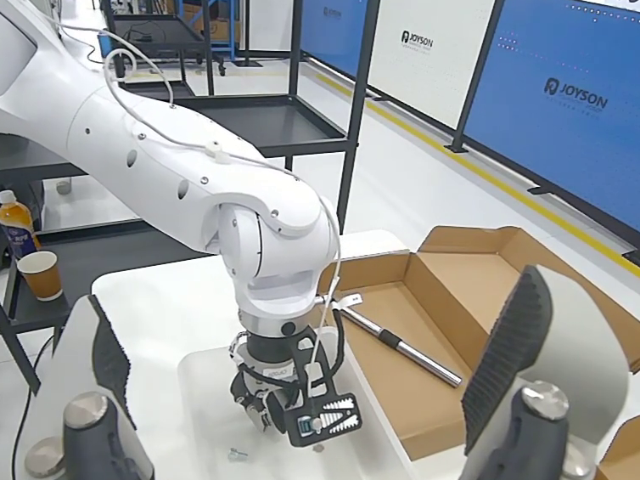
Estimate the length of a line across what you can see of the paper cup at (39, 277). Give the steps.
Actual size ≈ 9.7 cm
Edge pixels: (35, 251), (43, 300)
Apparent size = √((43 - 35)² + (300 - 251)²) = 50 px
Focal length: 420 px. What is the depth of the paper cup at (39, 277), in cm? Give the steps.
Distance from the camera = focal length × actual size / apparent size = 420 × 9.7 / 50 = 81.5 cm
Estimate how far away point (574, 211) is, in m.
2.110
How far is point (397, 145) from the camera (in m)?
2.570
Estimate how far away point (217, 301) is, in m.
0.640
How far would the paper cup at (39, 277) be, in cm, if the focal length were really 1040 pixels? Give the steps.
Distance from the camera = focal length × actual size / apparent size = 1040 × 9.7 / 50 = 201.8 cm
